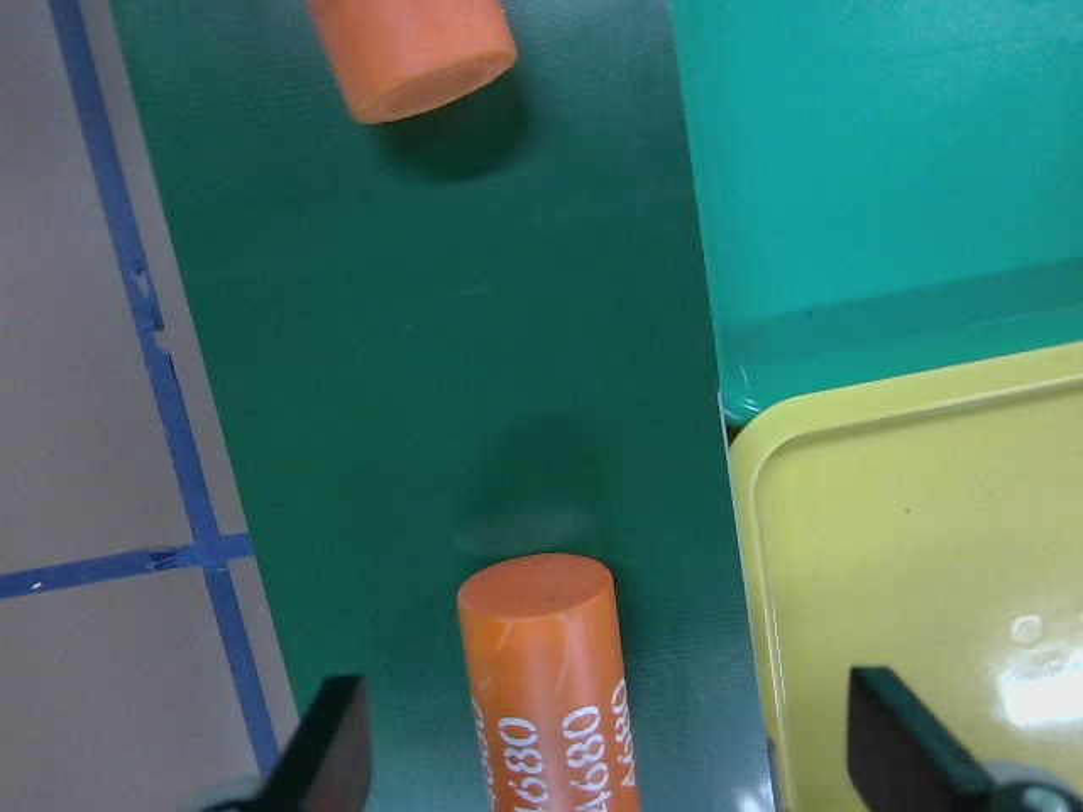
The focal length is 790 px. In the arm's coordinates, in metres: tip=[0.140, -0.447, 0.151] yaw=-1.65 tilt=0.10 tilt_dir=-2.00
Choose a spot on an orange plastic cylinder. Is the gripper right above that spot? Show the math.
Orange plastic cylinder: pixel (535, 613)
Where the gripper would land: (570, 593)
Gap right in the picture ~ -0.010 m
Gap up in the picture ~ -0.002 m
Picture right, in the arm's axes = (cos(yaw), sin(yaw)) = (cos(-1.65), sin(-1.65)) = (-0.079, -0.997)
Picture up, in the arm's axes = (-sin(yaw), cos(yaw)) = (0.997, -0.079)
Move = gap right * picture right + gap up * picture up = -0.010 * (-0.079, -0.997) + (-0.002) * (0.997, -0.079) = (-0.001, 0.010) m
New position = tip + move = (0.140, -0.447) + (-0.001, 0.010) = (0.139, -0.437) m
Distance to move = sqrt((-0.001)**2 + 0.010**2) = 0.010 m
Lined up (within 0.02 m)? 0.010 < 0.02, so yes
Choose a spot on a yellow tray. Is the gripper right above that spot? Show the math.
Yellow tray: pixel (911, 506)
Where the gripper would land: (570, 593)
Gap right in the picture ~ 0.156 m
Gap up in the picture ~ -0.013 m (measured in the arm's xy plane; from this camera angle, the point appears above the landing spot)
Picture right, in the arm's axes = (cos(yaw), sin(yaw)) = (cos(-1.65), sin(-1.65)) = (-0.079, -0.997)
Picture up, in the arm's axes = (-sin(yaw), cos(yaw)) = (0.997, -0.079)
Move = gap right * picture right + gap up * picture up = 0.156 * (-0.079, -0.997) + (-0.013) * (0.997, -0.079) = (-0.025, -0.155) m
New position = tip + move = (0.140, -0.447) + (-0.025, -0.155) = (0.115, -0.602) m
Distance to move = sqrt((-0.025)**2 + (-0.155)**2) = 0.157 m
Lined up (within 0.02 m)? 0.157 >= 0.02, so no
